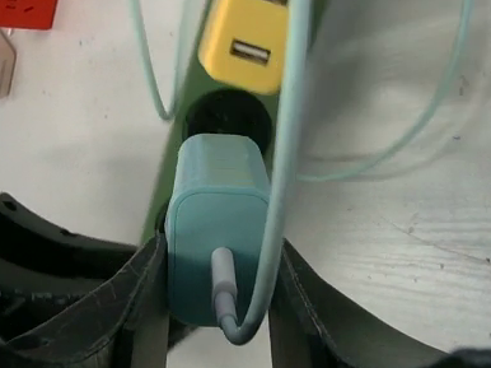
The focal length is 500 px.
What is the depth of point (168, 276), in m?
0.129
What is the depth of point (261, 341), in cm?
28.7
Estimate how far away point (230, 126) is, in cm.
18.5
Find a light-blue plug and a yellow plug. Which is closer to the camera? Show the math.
Light-blue plug: pixel (219, 204), depth: about 12.4 cm
Yellow plug: pixel (242, 51), depth: about 14.8 cm
Compare the depths: 12.4 < 14.8
Closer to the camera: light-blue plug
